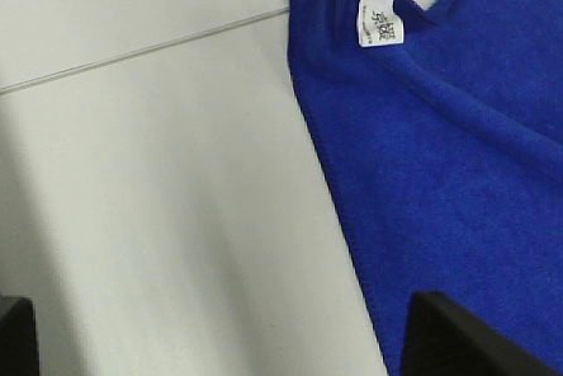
Prompt: what's the side-to-side gap from the fingers to the white tag near (x=381, y=28)
Answer in inches. Just the number. Use signs: + is right.
Response: 4.2

Prompt: what sideways move puts the gripper in line with the royal-blue towel near (x=471, y=140) in inches? Just the number. Positive means right.
Response: 6.3

Prompt: If the gripper moves 20 inches in the direction it points, is it still short of the royal-blue towel near (x=471, y=140), or not? Reply YES or NO.
Response: NO

